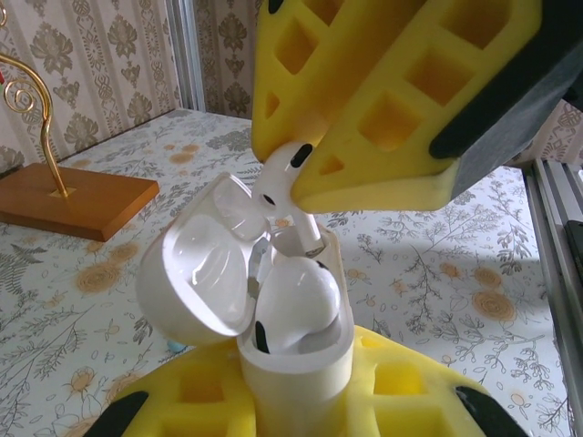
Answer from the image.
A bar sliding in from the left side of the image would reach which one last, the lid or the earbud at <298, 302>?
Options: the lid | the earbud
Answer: the earbud
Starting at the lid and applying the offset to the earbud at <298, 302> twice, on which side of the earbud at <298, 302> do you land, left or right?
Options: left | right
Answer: right
